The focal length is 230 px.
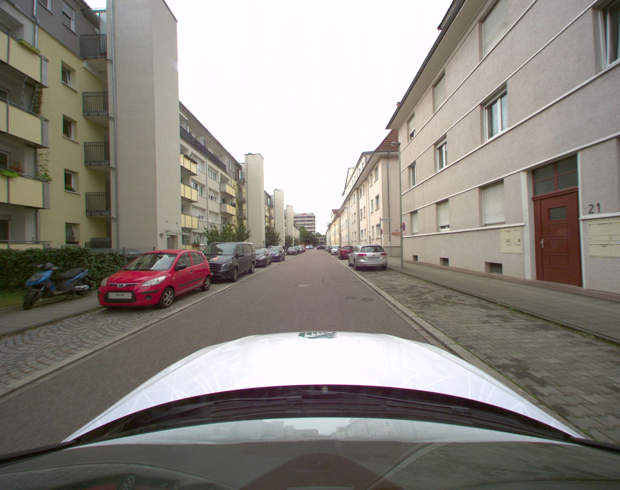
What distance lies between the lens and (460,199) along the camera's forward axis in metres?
9.94

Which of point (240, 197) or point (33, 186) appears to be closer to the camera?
point (33, 186)

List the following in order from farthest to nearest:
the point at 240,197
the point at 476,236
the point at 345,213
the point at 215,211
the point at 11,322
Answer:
the point at 345,213, the point at 240,197, the point at 215,211, the point at 476,236, the point at 11,322

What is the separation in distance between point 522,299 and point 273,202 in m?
59.2

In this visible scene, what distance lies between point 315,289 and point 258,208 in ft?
103

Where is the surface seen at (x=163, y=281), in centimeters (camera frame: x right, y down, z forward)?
(-399, 99, 615)

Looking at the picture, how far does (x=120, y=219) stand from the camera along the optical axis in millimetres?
12824

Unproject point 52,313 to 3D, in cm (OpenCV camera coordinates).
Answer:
(-615, 161, 545)

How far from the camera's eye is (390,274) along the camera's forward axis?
10.8 meters

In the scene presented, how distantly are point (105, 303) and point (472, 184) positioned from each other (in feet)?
40.6

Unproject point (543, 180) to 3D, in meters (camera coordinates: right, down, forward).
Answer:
(6.70, -1.83, 6.79)

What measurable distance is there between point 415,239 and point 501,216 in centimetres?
670

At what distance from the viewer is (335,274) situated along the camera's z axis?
11464mm

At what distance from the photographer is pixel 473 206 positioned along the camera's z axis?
9103mm

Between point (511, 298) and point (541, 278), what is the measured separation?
2213 mm

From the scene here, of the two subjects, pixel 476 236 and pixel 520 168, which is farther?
pixel 476 236

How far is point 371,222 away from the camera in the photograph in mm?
27857

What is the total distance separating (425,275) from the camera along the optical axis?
31.9ft

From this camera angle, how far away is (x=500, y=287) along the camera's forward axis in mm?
6655

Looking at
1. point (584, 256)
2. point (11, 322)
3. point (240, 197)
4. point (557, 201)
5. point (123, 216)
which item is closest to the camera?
point (11, 322)

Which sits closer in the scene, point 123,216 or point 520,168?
point 520,168

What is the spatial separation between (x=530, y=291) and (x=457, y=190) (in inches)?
213

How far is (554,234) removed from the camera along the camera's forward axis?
6220 millimetres
